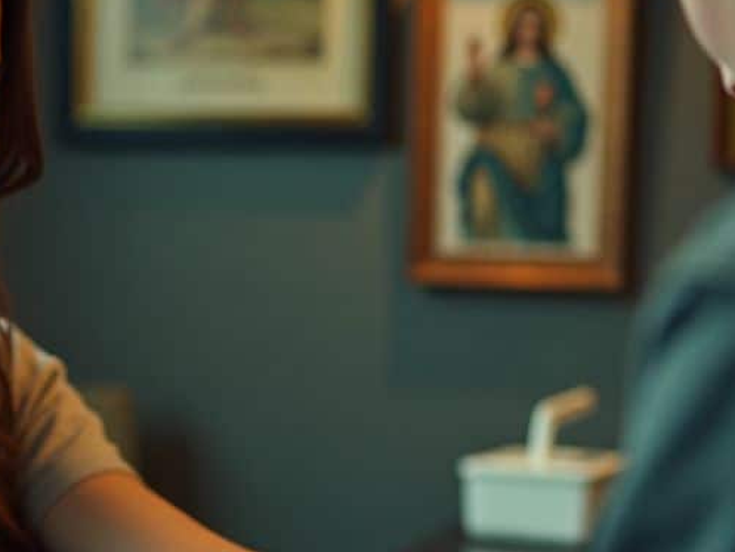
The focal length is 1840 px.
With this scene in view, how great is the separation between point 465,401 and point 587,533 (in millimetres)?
422

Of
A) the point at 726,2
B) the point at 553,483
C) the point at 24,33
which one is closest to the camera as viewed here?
the point at 726,2

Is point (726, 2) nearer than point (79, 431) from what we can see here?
Yes

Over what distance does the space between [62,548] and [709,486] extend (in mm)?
1049

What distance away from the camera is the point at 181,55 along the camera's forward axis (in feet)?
9.76

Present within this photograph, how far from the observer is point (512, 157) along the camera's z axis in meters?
2.88

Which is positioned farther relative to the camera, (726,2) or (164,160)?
(164,160)

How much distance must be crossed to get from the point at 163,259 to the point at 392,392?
442 millimetres

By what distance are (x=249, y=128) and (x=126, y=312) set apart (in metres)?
0.38

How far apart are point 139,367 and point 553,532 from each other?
0.81m

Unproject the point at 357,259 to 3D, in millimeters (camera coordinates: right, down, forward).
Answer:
(-17, -26, 2961)

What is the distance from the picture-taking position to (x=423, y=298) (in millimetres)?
2948

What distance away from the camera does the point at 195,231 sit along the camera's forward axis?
302 cm

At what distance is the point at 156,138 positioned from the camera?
3004mm

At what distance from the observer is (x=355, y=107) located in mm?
2926

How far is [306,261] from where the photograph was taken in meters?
2.98

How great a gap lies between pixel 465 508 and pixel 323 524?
370 mm

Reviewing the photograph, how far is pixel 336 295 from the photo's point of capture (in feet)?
9.75

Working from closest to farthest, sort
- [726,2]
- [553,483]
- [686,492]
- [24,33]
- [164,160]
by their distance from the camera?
[686,492] < [726,2] < [24,33] < [553,483] < [164,160]

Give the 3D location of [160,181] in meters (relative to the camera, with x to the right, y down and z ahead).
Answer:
(-0.34, -0.16, 3.03)

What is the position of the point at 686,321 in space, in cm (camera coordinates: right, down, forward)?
(10, 1, 56)

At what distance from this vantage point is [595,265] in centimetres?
287

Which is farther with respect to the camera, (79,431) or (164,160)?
(164,160)
